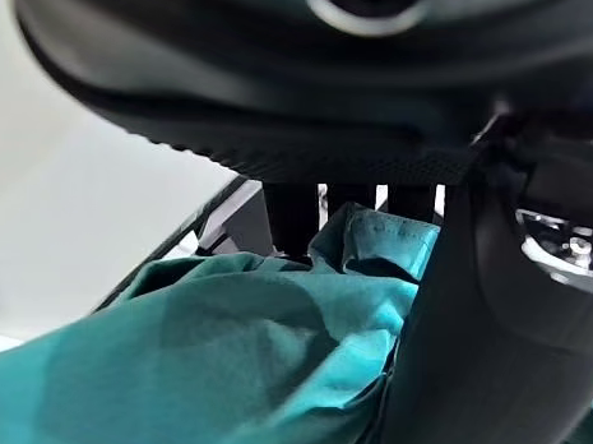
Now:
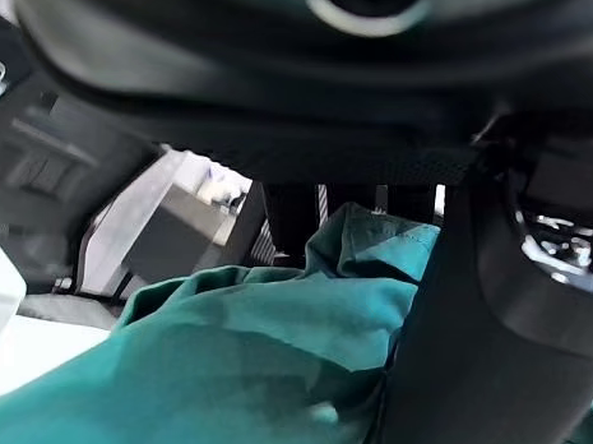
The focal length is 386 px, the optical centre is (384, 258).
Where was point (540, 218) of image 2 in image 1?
on the gripper
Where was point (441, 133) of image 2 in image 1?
on the gripper
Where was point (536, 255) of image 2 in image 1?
on the gripper
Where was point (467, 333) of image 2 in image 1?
on the gripper
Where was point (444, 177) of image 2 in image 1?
on the gripper
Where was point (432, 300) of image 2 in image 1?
on the gripper
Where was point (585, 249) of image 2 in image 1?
on the gripper
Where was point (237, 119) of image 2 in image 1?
on the gripper
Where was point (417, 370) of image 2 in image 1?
on the gripper
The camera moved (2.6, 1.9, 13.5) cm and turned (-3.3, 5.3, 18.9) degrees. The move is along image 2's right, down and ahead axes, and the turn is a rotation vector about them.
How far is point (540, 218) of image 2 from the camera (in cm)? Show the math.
In image 1: it moves with the camera, so can't triangulate
Estimated depth ≈ 6.4 cm
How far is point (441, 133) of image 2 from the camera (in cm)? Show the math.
In image 1: it moves with the camera, so can't triangulate
Estimated depth ≈ 6.5 cm
